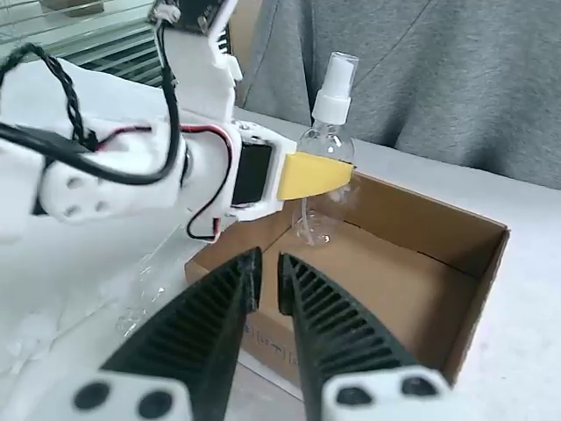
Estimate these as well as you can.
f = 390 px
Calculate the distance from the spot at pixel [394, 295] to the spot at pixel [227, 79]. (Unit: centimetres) The distance of the spot at pixel [394, 295] from the spot at pixel [227, 79] is about 21.1 centimeters.
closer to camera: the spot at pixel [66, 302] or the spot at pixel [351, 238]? In this photo, of the spot at pixel [66, 302] and the spot at pixel [351, 238], the one closer to the camera is the spot at pixel [66, 302].
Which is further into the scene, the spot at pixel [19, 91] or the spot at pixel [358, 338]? Between the spot at pixel [19, 91] and the spot at pixel [358, 338], the one lying at greater depth is the spot at pixel [19, 91].
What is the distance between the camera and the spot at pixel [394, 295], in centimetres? The spot at pixel [394, 295] is at a depth of 30.9 centimeters.
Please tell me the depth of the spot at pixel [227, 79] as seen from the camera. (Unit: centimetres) In this image, the depth of the spot at pixel [227, 79] is roughly 18.0 centimeters.
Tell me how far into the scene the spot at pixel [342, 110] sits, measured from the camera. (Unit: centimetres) In camera coordinates, the spot at pixel [342, 110] has a depth of 27.3 centimeters.
